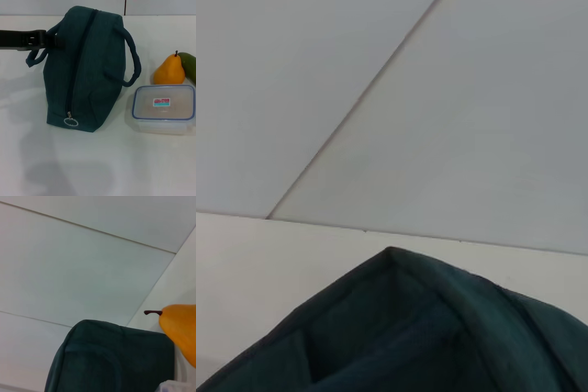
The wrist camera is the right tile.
- camera distance point (535, 157) minus the wall at (385, 81): 15.9 centimetres
- point (222, 275) camera distance: 42.3 centimetres
- distance point (569, 150) to the wall at (385, 81): 24.1 centimetres
- range point (222, 275) to point (535, 157): 29.8 centimetres
